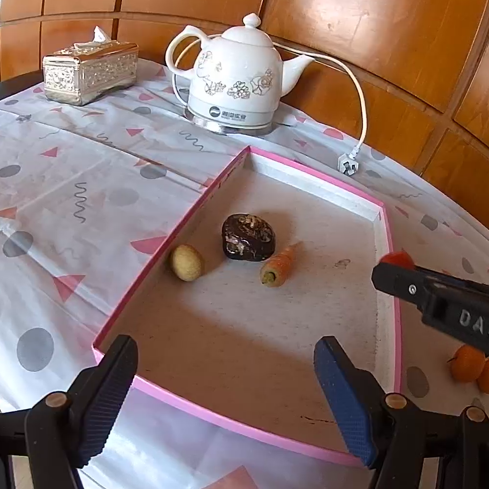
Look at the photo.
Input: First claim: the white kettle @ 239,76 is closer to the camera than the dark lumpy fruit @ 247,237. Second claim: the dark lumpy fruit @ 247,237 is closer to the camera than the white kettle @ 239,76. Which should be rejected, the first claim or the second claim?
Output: the first claim
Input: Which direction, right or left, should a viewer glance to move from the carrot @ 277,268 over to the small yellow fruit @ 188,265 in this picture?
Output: left
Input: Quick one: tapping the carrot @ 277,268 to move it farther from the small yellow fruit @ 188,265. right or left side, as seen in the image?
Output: left
